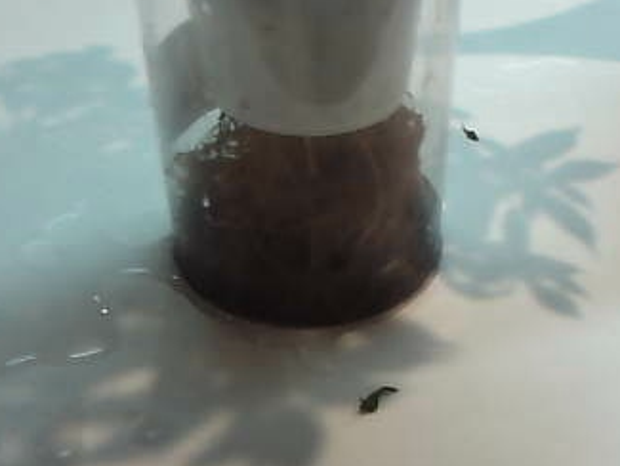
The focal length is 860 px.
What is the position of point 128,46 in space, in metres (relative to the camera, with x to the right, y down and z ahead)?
(-0.094, -0.098, 0.469)

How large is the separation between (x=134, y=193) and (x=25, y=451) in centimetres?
12.7

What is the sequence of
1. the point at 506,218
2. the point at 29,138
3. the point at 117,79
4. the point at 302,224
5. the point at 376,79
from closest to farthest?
the point at 376,79
the point at 302,224
the point at 506,218
the point at 29,138
the point at 117,79

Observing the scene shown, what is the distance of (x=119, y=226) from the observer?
1.148 ft

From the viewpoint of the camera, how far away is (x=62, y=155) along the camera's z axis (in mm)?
390

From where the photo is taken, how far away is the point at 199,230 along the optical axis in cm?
29.7

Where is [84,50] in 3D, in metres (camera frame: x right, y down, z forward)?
(-0.116, -0.095, 0.467)

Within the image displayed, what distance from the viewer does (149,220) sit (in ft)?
1.16

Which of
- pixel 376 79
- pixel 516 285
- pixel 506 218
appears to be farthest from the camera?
pixel 506 218

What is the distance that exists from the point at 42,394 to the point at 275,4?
143 mm

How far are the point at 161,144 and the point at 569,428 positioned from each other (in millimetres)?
161

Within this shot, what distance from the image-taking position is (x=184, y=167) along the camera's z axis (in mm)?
286

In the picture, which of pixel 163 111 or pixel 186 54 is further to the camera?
pixel 163 111

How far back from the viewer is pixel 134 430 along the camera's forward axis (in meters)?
0.27

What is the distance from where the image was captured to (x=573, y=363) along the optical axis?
0.28m

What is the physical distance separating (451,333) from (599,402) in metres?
0.06

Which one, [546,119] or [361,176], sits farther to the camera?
[546,119]

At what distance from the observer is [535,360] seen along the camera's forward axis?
0.943 feet

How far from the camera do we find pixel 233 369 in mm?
290

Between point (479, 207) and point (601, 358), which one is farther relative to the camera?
point (479, 207)

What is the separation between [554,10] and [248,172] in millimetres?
308

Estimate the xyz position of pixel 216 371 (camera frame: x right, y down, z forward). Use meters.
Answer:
(-0.030, 0.045, 0.289)

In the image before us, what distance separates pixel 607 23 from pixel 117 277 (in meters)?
0.33
